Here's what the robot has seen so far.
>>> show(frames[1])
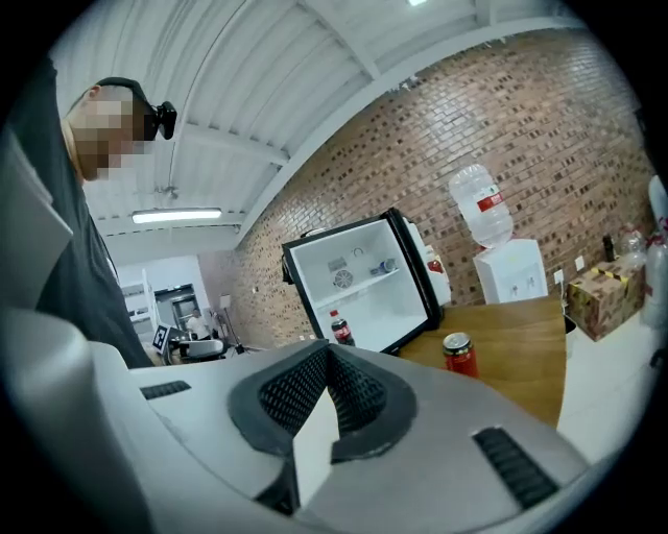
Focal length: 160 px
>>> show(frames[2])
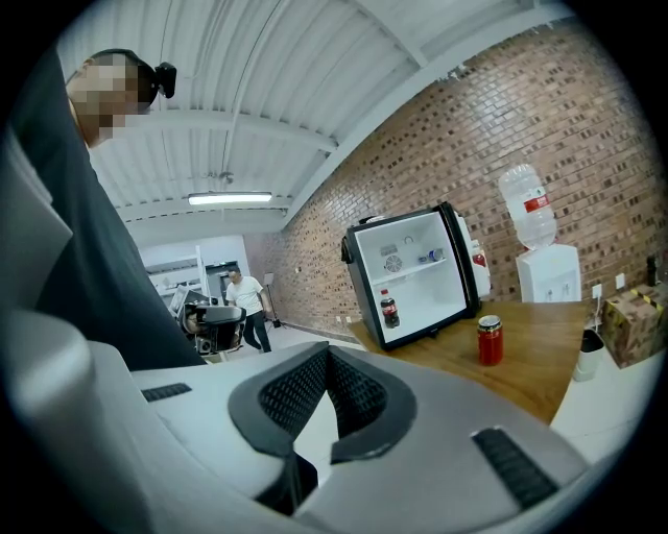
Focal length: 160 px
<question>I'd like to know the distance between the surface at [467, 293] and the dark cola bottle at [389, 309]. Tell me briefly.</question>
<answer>Somewhere around 1.1 feet.</answer>
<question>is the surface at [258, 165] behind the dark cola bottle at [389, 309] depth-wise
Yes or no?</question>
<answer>yes</answer>
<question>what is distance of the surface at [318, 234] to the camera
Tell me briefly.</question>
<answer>Close to 8.5 feet.</answer>
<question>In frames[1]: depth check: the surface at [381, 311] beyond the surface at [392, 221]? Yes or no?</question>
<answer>yes</answer>
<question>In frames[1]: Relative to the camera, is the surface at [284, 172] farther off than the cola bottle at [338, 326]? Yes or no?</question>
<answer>yes</answer>
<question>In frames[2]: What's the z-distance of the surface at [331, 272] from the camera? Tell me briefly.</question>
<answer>It's 8.3 feet away.</answer>
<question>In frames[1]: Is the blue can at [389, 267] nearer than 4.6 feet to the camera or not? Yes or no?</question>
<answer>yes</answer>
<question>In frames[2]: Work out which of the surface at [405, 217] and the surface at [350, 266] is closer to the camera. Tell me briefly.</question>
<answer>the surface at [405, 217]</answer>
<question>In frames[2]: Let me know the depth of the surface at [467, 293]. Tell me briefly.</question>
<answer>1.8 feet.</answer>
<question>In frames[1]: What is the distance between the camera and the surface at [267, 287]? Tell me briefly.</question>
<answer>8.8 feet from the camera.</answer>
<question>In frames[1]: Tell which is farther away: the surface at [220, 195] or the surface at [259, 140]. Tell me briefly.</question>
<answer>Probably the surface at [220, 195].</answer>
